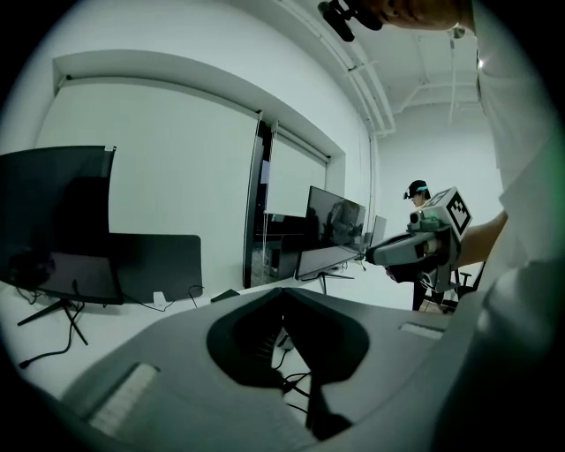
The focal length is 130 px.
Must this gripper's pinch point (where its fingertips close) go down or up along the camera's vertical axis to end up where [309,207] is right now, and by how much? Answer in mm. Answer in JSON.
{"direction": "up", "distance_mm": 114}

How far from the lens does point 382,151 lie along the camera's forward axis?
6.391ft

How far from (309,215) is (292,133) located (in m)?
0.827

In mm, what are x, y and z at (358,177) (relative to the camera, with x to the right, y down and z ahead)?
(972, -590, 1500)

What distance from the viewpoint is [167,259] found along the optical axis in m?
0.347

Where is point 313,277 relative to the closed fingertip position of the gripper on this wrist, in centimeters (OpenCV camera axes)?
(17.9, 26.7, 63.1)

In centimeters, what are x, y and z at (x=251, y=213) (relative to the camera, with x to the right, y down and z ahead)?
(-19.7, -6.6, 83.2)

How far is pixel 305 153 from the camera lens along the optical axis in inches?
43.24

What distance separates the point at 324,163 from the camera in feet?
4.272

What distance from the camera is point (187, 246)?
1.275 feet

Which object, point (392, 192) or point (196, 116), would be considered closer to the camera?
point (196, 116)

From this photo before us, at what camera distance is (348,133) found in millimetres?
1270

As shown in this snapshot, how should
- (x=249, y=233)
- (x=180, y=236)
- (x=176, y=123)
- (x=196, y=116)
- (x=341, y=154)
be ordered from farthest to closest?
(x=341, y=154) → (x=249, y=233) → (x=196, y=116) → (x=176, y=123) → (x=180, y=236)

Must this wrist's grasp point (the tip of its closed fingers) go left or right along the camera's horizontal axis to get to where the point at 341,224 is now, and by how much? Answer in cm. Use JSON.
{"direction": "right", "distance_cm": 29.4}

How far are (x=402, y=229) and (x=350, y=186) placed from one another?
141.8 cm

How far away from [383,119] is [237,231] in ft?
9.435

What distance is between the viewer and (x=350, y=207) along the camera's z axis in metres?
0.680

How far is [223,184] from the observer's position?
2.100 ft

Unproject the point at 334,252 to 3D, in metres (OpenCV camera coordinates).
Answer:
(0.268, 0.147, 0.650)

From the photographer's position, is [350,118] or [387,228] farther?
[387,228]

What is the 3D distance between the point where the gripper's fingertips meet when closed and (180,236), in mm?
427

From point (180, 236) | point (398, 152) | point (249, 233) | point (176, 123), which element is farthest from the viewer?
point (398, 152)

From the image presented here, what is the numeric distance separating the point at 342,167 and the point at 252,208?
99.3 cm

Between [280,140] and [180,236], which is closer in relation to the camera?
[180,236]

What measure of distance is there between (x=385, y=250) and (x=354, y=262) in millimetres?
1081

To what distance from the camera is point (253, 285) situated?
928 millimetres

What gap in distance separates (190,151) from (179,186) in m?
0.176
